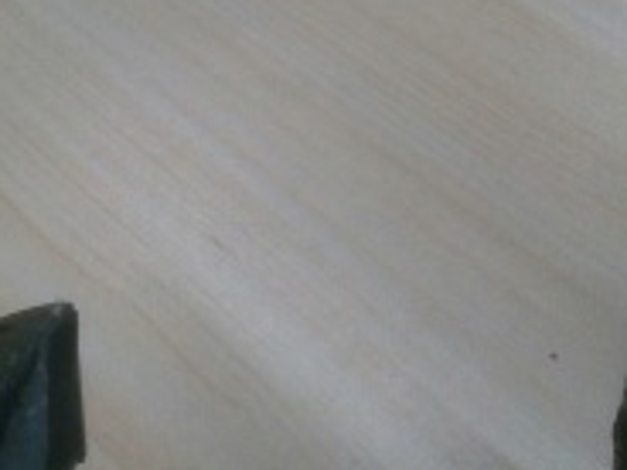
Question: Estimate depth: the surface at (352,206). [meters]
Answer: Seen from the camera, the surface at (352,206) lies at a depth of 0.156 m.

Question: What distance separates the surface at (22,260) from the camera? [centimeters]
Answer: The distance from the camera to the surface at (22,260) is 15.0 cm.

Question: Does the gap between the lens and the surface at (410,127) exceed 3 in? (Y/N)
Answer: Y.

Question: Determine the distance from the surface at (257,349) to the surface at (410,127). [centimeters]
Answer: Between the surface at (257,349) and the surface at (410,127), the distance is 6.1 cm.

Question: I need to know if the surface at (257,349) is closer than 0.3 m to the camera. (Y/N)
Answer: Y.

